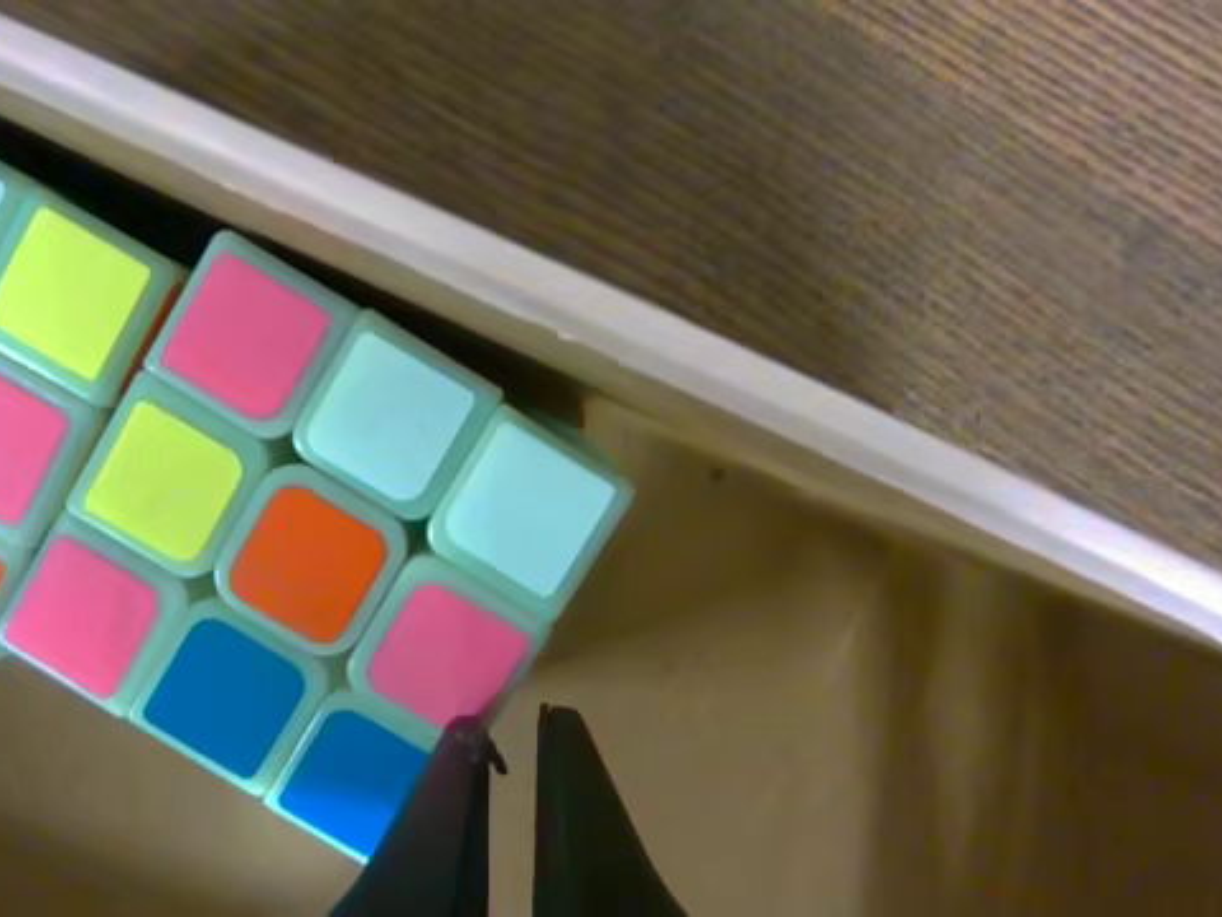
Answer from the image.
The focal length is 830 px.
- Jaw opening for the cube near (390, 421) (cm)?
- 1.8 cm
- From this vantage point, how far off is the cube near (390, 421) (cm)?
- 9.6 cm
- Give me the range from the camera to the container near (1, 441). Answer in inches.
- 3.8 in
